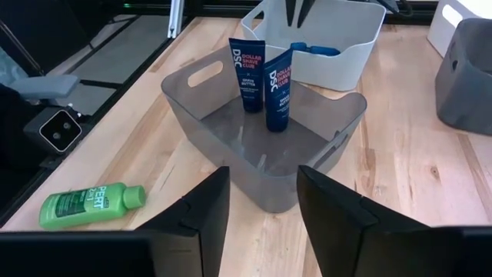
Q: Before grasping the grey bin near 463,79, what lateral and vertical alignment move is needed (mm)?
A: 232 millimetres right, 18 millimetres up
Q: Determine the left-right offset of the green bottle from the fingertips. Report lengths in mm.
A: 157 millimetres left
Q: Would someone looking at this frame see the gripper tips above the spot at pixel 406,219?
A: yes
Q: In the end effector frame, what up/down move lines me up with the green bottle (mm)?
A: 96 millimetres down
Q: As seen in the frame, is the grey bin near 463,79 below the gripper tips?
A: no
